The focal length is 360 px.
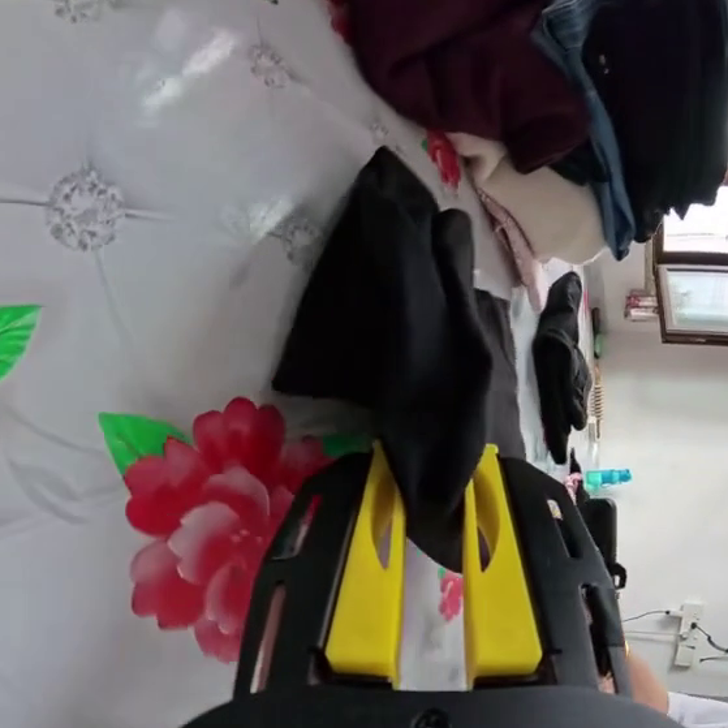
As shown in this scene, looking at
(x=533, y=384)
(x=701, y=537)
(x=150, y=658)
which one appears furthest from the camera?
(x=701, y=537)

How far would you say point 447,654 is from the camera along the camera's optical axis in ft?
1.10

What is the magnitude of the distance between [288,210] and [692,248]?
279.9cm

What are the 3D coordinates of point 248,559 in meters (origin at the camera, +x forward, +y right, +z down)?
(0.183, -0.070, 0.104)

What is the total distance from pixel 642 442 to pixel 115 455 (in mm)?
2401

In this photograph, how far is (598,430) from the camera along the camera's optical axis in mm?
1916

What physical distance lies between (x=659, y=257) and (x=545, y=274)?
2084 millimetres

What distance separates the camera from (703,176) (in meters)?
0.32

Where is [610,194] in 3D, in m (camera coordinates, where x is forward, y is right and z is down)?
(0.430, 0.332, -0.265)

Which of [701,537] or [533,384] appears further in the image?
[701,537]

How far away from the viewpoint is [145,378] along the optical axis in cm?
15.9

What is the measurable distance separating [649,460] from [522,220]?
1964 mm

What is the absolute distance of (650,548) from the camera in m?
1.36

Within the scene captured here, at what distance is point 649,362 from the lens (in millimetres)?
1966

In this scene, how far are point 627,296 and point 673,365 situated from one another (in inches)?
22.08

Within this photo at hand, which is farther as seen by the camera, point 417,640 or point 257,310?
point 417,640

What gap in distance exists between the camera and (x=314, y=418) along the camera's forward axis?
23.7 cm

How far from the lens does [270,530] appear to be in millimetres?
197

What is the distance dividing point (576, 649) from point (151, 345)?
19.2 centimetres

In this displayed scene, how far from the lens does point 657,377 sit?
1884mm

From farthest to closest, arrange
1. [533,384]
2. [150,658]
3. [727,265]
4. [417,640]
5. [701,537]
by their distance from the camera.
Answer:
[727,265] → [701,537] → [533,384] → [417,640] → [150,658]

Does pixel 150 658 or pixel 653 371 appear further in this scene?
pixel 653 371

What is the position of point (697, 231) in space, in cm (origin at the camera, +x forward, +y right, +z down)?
(181.1, 220.0, -109.0)
